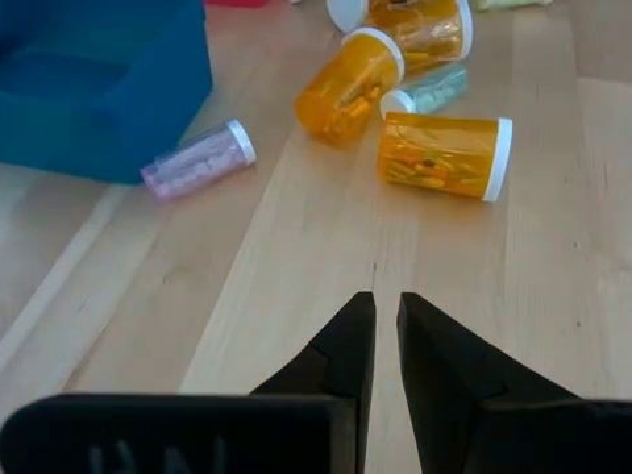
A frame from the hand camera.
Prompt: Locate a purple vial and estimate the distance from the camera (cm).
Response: (200, 158), 25 centimetres

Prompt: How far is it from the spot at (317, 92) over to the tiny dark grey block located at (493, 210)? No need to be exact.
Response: I can't answer that: there isn't a tiny dark grey block in the photo.

